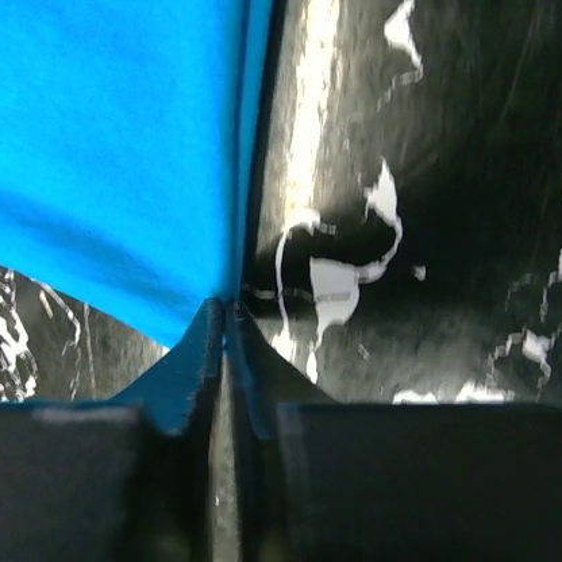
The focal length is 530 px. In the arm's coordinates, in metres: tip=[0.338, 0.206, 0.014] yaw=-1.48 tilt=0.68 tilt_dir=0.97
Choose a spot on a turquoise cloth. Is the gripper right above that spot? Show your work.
Turquoise cloth: pixel (33, 83)
Going straight down, the gripper lands at: (229, 307)
Gap right in the picture ≈ -0.062 m
Gap up in the picture ≈ 0.059 m
Picture right, in the arm's axes = (cos(yaw), sin(yaw)) = (cos(-1.48), sin(-1.48)) = (0.091, -0.996)
Picture up, in the arm's axes = (-sin(yaw), cos(yaw)) = (0.996, 0.091)
Move = gap right × picture right + gap up × picture up = -0.062 × (0.091, -0.996) + 0.059 × (0.996, 0.091) = (0.053, 0.067) m
Goal = tip + move = (0.338, 0.206) + (0.053, 0.067) = (0.391, 0.273) m
Distance to move = √(0.053² + 0.067²) = 0.085 m
Lined up (within 0.02 m)? 0.085 ≥ 0.02, so no
